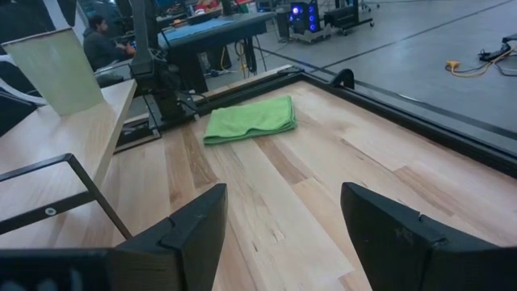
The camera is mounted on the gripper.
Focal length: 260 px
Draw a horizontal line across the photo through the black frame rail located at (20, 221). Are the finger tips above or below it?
above
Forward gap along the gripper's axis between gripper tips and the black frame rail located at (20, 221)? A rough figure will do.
79 millimetres
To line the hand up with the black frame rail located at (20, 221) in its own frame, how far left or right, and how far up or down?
left: 203 millimetres, down: 74 millimetres
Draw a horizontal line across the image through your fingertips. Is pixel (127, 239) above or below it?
below
